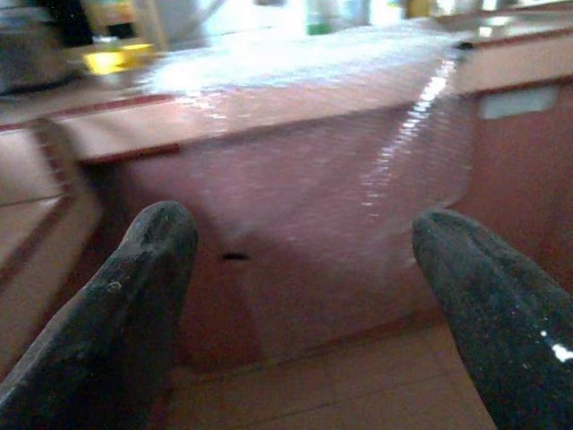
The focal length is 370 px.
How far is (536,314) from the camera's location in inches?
2.40

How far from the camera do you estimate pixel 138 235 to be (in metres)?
0.081

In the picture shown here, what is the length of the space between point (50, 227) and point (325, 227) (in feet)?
1.408

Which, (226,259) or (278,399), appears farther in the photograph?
(278,399)

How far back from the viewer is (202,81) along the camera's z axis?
1.684ft

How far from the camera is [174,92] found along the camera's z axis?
513 mm

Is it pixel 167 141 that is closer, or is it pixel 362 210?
pixel 167 141

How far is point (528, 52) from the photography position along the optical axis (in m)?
0.574

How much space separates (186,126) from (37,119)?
193mm

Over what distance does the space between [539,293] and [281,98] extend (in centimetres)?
50.4

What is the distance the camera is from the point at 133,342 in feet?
0.211

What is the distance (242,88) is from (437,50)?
11.66 inches

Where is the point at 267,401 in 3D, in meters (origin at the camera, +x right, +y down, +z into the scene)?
(-0.051, 0.435, 0.840)

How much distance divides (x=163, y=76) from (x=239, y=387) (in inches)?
27.90

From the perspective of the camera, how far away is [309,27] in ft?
3.205

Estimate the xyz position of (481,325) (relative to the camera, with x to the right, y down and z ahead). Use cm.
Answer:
(3.9, 2.3, 7.3)

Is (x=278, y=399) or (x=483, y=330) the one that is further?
(x=278, y=399)

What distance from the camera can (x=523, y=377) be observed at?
6.3 centimetres

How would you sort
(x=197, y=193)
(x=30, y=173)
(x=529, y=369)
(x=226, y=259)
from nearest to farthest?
(x=529, y=369) < (x=30, y=173) < (x=197, y=193) < (x=226, y=259)

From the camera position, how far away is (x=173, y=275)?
0.271 ft

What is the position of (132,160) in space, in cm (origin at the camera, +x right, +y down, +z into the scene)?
(-24.7, -8.3, 57.3)

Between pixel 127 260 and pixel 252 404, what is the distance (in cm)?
88.3

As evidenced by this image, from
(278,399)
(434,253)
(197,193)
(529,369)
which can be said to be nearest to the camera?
(529,369)
